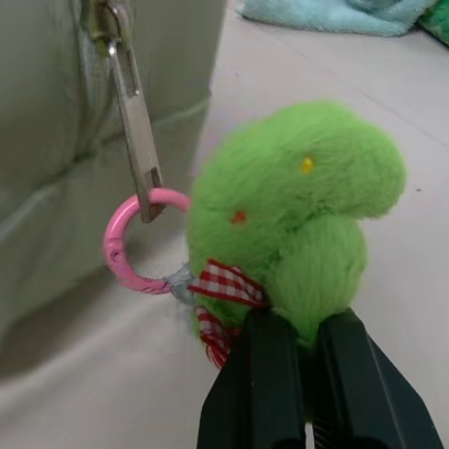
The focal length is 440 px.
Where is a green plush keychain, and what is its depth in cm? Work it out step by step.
Position in the image: (296, 211)
Edges: (205, 341), (357, 117)
Size in the image = sqrt((357 - 205)^2 + (341 - 117)^2) = 271 px
Actual size ≈ 5.4 cm
Distance = focal length * actual size / size in the image = 440 * 5.4 / 271 = 8.8 cm
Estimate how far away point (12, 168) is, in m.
0.102
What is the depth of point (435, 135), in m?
0.284
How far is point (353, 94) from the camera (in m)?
0.287
